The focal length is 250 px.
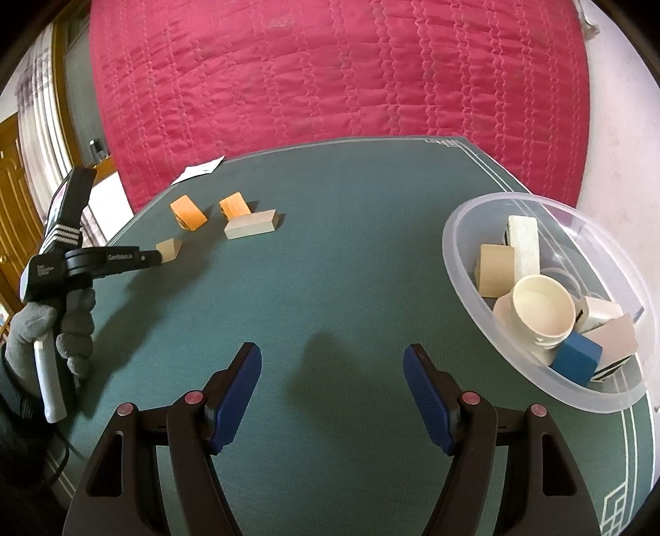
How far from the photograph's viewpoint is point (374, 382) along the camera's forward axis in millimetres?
137

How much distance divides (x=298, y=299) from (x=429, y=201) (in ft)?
0.655

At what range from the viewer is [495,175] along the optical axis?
32.0cm

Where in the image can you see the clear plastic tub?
(466, 230)

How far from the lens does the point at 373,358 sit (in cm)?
14.9

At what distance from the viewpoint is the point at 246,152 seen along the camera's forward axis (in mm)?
632

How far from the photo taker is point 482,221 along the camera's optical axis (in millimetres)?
199

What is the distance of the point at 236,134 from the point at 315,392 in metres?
0.711

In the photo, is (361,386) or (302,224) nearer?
(361,386)

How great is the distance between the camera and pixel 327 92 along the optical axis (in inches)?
20.19

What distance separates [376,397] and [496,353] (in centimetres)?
8.2

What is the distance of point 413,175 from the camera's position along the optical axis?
33.9 cm

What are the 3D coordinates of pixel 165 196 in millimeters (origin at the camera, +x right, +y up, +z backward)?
(-407, 205, -509)

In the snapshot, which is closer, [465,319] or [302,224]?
[465,319]

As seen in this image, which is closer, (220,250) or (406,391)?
(406,391)

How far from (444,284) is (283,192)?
0.268 meters

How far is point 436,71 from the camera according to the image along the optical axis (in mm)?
429

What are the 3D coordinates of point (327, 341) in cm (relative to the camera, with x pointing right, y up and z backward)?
(-0.2, -4.0, -16.3)
